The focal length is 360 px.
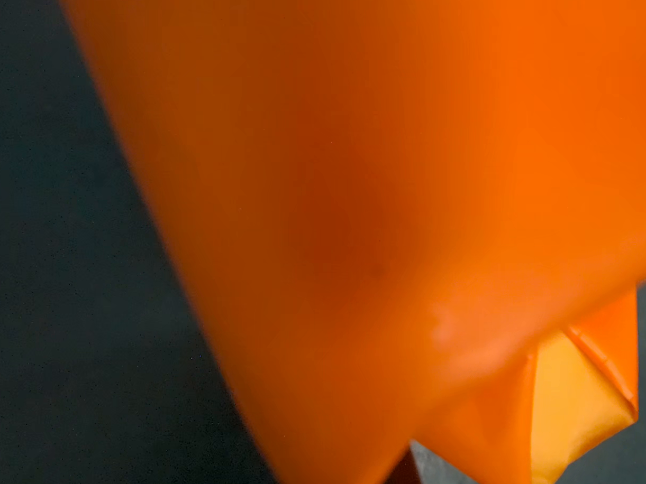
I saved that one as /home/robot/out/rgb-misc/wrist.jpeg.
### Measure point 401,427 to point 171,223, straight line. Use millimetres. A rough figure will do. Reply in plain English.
Estimated: 73 millimeters.

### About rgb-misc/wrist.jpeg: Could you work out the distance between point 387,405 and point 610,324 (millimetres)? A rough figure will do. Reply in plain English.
~83 millimeters

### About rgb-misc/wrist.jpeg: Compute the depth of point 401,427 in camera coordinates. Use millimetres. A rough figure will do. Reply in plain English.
Roughly 88 millimeters from the viewpoint.

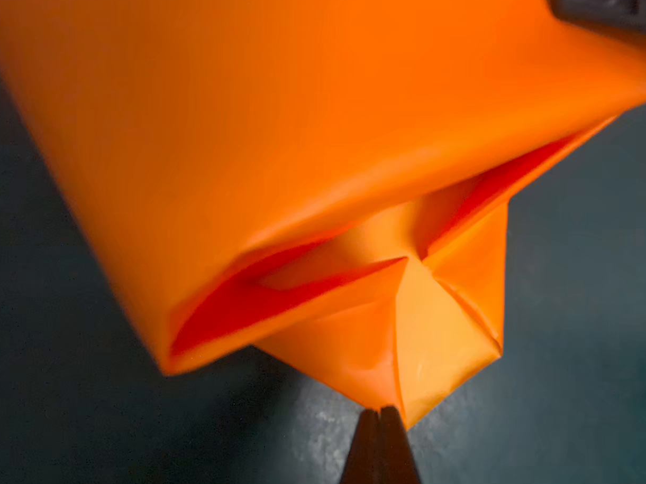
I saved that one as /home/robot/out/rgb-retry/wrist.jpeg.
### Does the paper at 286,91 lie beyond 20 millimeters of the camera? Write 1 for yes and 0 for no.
1

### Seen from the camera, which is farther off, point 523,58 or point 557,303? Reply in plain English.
Point 557,303 is the farther one.

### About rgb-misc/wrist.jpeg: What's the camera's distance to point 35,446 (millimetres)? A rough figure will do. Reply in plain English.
It's about 84 millimeters away.

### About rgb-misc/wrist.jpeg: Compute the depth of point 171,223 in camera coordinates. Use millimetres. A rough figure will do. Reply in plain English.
Depth: 90 millimeters.

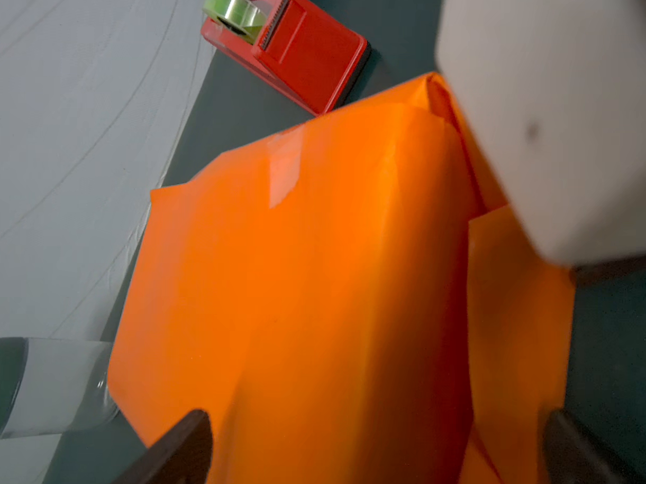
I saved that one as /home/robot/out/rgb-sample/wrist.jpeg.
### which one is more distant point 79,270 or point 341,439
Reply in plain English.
It's point 79,270.

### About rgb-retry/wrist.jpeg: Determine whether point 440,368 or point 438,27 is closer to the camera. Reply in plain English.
It looks like point 438,27 is nearer.

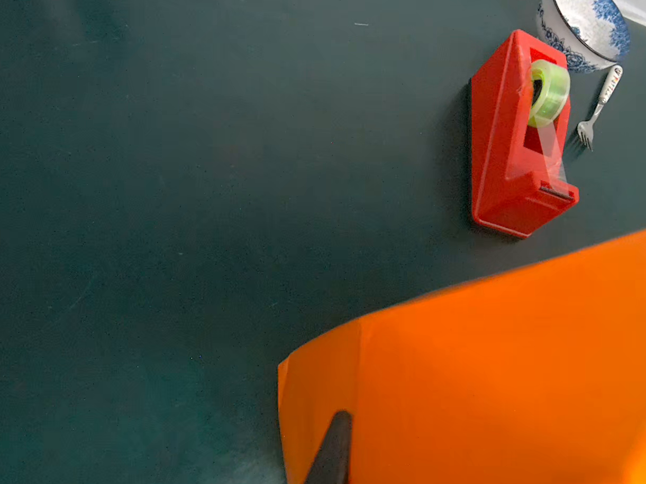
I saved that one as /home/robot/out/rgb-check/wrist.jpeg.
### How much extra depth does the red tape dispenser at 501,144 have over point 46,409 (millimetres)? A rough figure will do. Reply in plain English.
Roughly 74 millimeters.

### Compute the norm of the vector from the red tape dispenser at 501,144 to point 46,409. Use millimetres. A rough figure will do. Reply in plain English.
approx 322 millimeters

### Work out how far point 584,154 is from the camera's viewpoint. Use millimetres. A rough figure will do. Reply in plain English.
About 358 millimeters from the camera.

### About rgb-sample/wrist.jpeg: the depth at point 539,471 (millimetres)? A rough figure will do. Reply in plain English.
I'd say 92 millimeters.

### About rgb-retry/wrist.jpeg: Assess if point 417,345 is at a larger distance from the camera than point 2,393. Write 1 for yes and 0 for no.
1

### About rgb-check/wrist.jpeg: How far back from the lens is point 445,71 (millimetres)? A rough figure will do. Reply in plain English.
About 334 millimeters from the camera.

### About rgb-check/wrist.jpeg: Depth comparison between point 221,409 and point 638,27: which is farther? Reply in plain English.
My answer is point 638,27.

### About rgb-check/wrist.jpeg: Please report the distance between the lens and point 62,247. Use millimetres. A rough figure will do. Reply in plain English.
Estimated at 215 millimeters.

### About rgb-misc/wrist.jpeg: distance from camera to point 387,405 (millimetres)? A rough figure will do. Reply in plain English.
Depth: 88 millimeters.

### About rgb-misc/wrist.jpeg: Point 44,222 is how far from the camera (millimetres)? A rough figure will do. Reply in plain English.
Roughly 87 millimeters.

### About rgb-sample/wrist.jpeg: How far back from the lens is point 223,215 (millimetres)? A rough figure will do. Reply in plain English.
Depth: 164 millimeters.

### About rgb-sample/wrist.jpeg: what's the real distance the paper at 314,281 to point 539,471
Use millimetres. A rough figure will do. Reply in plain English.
Approximately 80 millimeters.

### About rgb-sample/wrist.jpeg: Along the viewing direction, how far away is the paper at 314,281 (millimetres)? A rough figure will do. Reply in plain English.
105 millimeters.

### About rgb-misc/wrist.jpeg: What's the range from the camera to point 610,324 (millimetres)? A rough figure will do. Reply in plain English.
Depth: 106 millimeters.

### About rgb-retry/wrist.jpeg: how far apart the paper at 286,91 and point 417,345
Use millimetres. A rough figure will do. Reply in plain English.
Around 106 millimeters.

